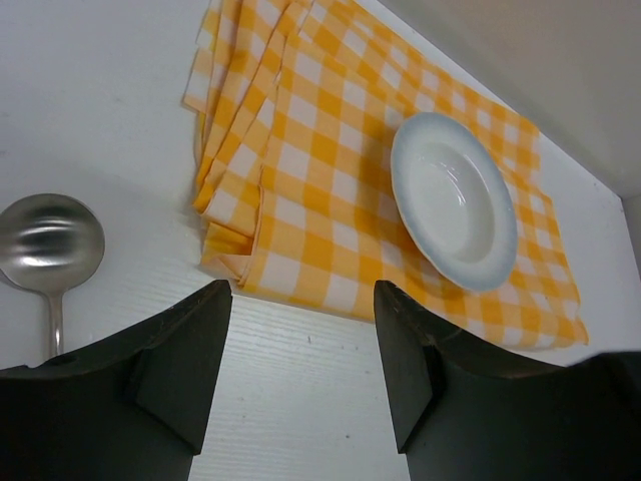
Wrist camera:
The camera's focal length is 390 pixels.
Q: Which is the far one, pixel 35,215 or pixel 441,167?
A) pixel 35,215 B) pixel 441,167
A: B) pixel 441,167
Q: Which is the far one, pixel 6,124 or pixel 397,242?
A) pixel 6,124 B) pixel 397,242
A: B) pixel 397,242
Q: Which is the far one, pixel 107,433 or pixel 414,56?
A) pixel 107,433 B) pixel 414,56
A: B) pixel 414,56
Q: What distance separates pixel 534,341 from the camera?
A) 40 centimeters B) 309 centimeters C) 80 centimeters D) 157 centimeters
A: A) 40 centimeters
